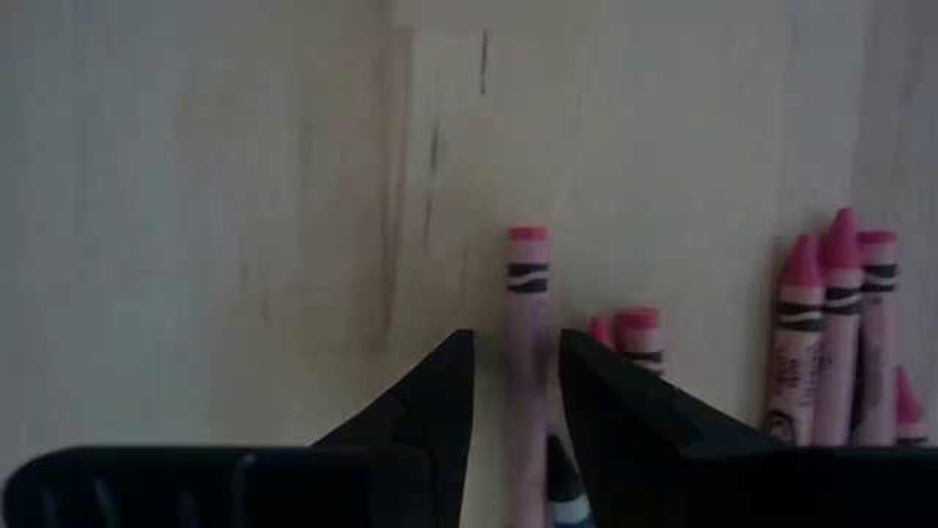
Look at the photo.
### To find the dark pink paper-wrapped crayon located at (x=636, y=320) in the image after spotting the red-pink crayon located at (x=799, y=324), should I look right or left?
left

### Does a push to the right in the image carry the red-pink crayon located at (x=799, y=324) toward or away from the dark pink paper-wrapped crayon located at (x=636, y=320)?
away from

